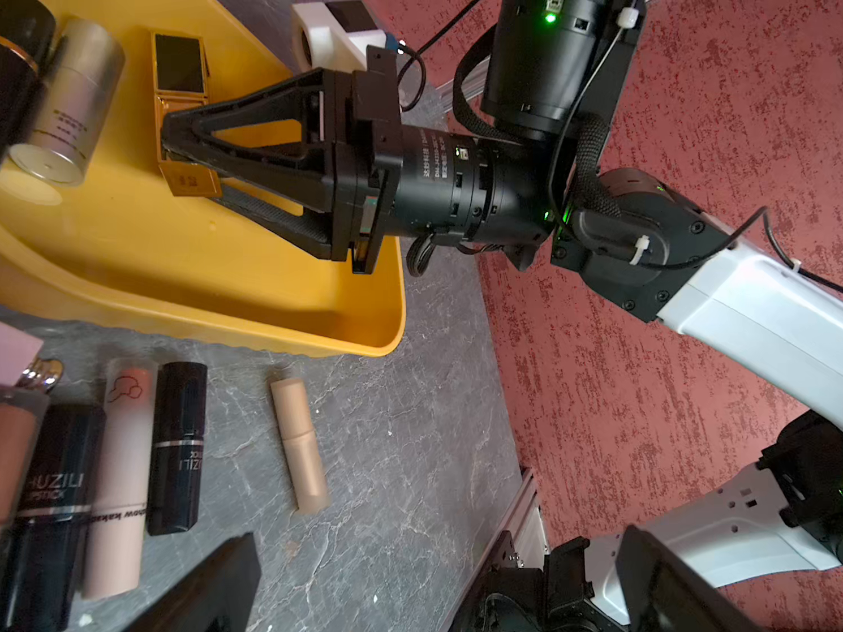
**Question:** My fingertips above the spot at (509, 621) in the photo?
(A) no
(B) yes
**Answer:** B

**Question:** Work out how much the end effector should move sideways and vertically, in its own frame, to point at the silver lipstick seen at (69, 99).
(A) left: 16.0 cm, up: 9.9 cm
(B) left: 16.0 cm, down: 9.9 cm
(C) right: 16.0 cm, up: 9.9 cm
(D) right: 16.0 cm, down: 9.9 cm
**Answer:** A

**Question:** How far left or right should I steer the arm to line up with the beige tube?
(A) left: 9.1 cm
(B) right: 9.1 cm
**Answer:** A

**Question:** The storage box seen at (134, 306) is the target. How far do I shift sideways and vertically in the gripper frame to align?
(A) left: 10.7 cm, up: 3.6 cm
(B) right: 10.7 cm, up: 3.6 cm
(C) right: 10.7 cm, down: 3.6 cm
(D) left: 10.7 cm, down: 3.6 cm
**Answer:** A

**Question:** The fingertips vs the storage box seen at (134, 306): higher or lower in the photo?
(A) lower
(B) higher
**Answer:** A

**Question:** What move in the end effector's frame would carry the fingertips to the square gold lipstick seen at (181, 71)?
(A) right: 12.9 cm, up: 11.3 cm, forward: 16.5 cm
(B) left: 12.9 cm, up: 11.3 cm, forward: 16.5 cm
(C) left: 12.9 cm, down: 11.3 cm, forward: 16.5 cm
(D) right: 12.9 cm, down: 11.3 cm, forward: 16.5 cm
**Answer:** B

